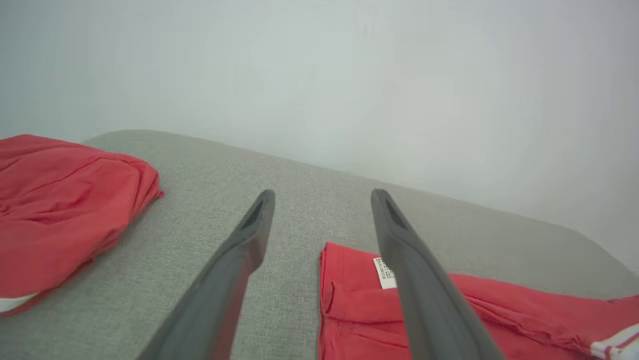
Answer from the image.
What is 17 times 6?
17 times 6 is 102.
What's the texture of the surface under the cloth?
Fine, speckled fabric-like texture
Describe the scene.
Two dark gripper fingers reach over a grey, fabric-like surface with a plain pale wall behind it. Red fabric items lie on the left and on the right, and the one on the right has a small white label.
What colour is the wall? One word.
White
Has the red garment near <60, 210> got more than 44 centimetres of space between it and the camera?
No.
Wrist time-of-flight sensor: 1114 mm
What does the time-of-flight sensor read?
1114 mm
